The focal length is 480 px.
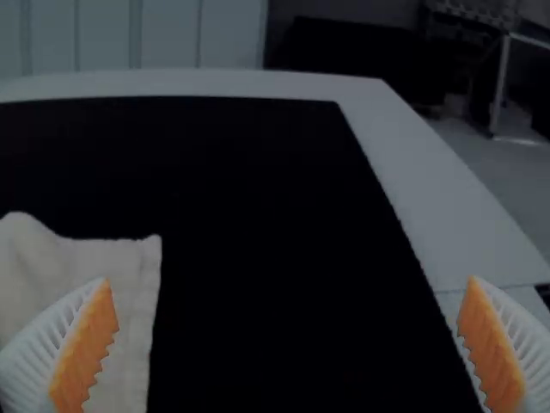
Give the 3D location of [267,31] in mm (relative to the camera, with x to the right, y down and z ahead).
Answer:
(-105, -1424, 3444)

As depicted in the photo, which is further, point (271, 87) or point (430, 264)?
point (271, 87)

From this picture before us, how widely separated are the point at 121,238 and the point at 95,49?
123.44 inches

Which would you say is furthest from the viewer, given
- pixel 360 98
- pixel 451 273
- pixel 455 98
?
pixel 455 98

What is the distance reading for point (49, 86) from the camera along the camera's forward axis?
0.911m

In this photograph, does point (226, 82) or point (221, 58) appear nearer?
point (226, 82)

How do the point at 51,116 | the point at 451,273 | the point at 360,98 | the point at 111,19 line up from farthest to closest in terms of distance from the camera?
the point at 111,19
the point at 360,98
the point at 51,116
the point at 451,273

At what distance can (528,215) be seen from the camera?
2.277 m

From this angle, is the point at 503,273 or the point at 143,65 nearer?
the point at 503,273

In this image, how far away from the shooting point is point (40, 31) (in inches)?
113.37

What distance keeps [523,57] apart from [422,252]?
13.654ft

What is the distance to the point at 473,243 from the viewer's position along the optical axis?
51.8cm

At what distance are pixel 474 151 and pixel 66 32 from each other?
304.5cm

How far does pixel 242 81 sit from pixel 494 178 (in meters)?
2.142

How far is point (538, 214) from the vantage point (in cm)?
229.9

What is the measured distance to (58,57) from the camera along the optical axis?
302.9 centimetres

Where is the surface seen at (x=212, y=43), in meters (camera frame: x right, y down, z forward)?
(-0.489, -1.224, 3.166)

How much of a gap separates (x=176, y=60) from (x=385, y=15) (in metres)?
1.729

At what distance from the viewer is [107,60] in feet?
10.253

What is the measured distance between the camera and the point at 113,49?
308.6 cm

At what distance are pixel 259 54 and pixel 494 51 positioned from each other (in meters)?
1.708

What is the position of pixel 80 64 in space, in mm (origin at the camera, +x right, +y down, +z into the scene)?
(-1504, -1131, 3092)

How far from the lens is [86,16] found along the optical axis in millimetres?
2905
